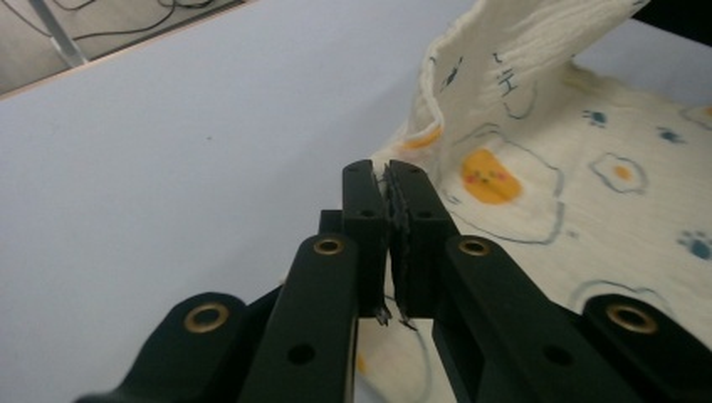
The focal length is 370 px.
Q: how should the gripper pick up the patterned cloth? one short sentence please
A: pinch a raised fold gently and lift slowly so it doesn't snag or slip.
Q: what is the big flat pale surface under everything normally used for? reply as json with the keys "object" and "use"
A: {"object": "table", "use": "holding things up at a handy height for working"}
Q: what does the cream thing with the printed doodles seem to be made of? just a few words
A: soft, crinkly woven fabric, maybe cotton gauze
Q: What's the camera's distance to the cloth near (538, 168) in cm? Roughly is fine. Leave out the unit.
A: 21
